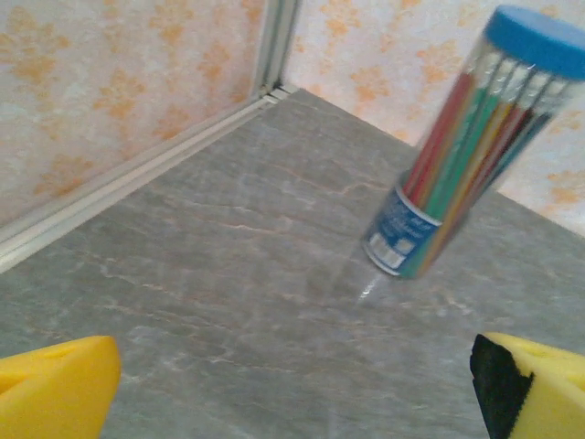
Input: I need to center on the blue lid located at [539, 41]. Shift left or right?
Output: Right.
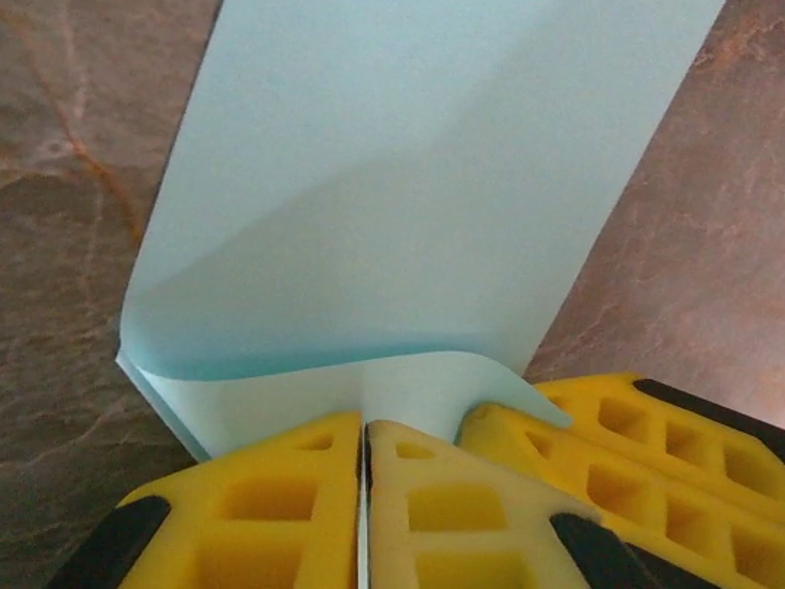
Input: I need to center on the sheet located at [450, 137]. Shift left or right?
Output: Right.
